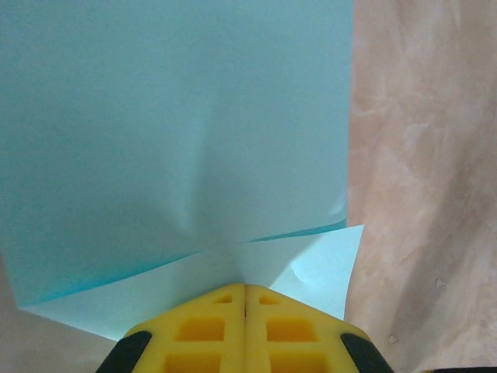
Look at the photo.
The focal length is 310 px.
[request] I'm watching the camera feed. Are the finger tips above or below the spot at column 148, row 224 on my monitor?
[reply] below
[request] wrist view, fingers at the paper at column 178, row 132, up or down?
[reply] up
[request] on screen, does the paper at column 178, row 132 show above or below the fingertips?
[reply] above
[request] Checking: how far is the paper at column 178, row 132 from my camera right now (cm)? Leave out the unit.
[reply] 8
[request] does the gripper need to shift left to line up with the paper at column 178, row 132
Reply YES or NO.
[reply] YES
